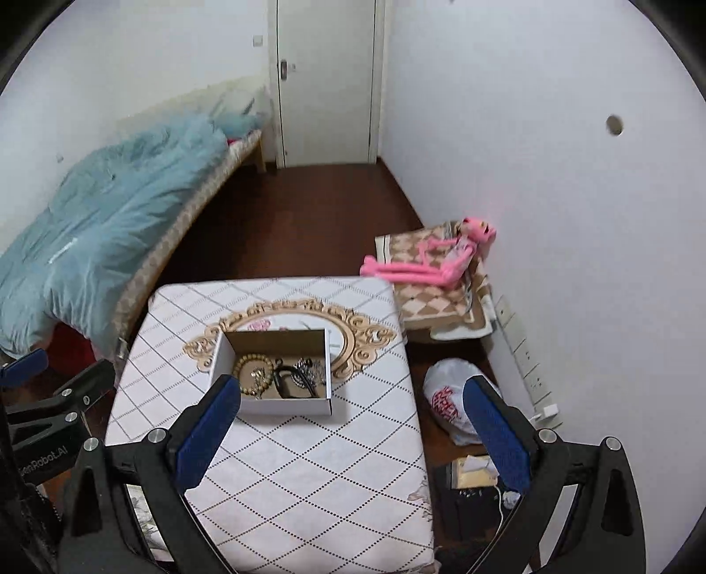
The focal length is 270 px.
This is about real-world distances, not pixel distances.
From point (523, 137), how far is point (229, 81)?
2.228 m

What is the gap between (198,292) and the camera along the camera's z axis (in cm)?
57.7

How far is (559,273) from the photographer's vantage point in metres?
0.523

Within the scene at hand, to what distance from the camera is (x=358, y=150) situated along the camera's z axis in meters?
2.284

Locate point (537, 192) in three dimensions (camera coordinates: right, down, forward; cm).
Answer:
(49.4, -28.5, 55.6)

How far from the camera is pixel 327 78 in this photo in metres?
1.722

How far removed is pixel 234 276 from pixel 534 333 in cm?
129.2

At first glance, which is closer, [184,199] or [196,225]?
[184,199]

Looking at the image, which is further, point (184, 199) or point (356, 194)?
point (356, 194)

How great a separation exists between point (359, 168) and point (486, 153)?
69.29 inches

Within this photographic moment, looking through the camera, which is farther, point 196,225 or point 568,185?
point 196,225

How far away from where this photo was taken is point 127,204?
66.5 cm

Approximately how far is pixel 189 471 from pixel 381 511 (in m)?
0.352

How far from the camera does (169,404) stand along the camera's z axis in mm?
386

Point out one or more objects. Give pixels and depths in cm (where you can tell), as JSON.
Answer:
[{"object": "bead bracelet", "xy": [246, 366]}, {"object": "white plastic bag", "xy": [450, 405], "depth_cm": 67.7}]

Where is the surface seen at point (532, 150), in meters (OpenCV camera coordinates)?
(0.489, -0.403, 0.528)

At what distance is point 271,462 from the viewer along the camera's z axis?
344 millimetres

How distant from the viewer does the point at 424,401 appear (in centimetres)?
85.7
